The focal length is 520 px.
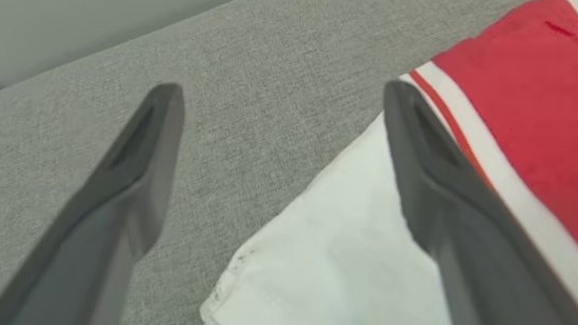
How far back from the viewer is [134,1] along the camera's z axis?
1.633ft

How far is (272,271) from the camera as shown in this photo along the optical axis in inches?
7.49

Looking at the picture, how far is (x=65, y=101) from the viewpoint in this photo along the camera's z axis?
0.869ft

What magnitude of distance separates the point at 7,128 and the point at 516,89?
0.243m

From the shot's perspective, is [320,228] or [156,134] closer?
[156,134]

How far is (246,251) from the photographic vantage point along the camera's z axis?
19.7cm

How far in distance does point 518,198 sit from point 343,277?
0.218 ft

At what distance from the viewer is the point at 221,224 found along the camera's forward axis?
0.208 m

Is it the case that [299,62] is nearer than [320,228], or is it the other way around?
[320,228]

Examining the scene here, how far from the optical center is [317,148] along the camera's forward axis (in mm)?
215

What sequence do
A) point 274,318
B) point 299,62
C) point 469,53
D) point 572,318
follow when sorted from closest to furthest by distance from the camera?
point 572,318, point 274,318, point 469,53, point 299,62

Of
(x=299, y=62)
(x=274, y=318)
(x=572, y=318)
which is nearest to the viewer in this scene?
(x=572, y=318)

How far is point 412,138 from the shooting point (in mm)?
88

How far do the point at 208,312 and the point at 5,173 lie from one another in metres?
0.128

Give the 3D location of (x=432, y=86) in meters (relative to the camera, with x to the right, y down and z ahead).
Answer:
(0.058, -0.031, 0.209)

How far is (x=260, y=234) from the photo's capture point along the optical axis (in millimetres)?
199

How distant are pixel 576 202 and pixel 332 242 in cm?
8.3

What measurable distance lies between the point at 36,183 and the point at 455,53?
0.197 m

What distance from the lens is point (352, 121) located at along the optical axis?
8.61 inches

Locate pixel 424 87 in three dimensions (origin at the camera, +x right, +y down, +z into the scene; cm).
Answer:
(5.5, -3.0, 20.9)

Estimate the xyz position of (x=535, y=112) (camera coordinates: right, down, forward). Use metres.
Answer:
(0.094, -0.020, 0.200)

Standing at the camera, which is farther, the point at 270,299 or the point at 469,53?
the point at 469,53

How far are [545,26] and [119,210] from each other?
202 mm
